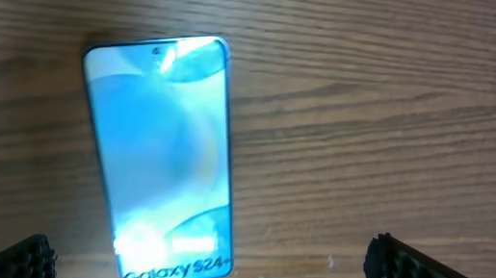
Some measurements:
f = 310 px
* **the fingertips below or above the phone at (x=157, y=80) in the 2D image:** Below
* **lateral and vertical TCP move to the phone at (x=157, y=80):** Left by 24 millimetres / up by 30 millimetres
